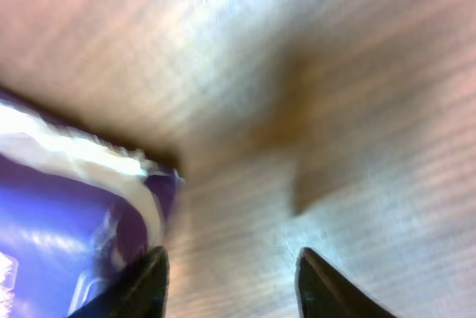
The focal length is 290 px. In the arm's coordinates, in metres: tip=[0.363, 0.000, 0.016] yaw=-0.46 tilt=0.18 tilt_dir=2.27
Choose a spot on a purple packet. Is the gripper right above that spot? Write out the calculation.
Purple packet: pixel (40, 221)
Going straight down, the gripper lands at: (241, 219)
Error right in the image ≈ -0.067 m
Error up in the image ≈ 0.009 m
Image right, in the arm's axes = (cos(yaw), sin(yaw)) = (cos(-0.46), sin(-0.46)) = (0.896, -0.444)
Image up, in the arm's axes = (-sin(yaw), cos(yaw)) = (0.444, 0.896)
Move = error right * image right + error up * image up = -0.067 * (0.896, -0.444) + 0.009 * (0.444, 0.896) = (-0.056, 0.038) m
Goal = tip + move = (0.363, 0.000) + (-0.056, 0.038) = (0.307, 0.038) m
Length of the move = sqrt((-0.056)^2 + 0.038^2) = 0.068 m
Lined up (within 0.02 m)? 0.068 >= 0.02, so no
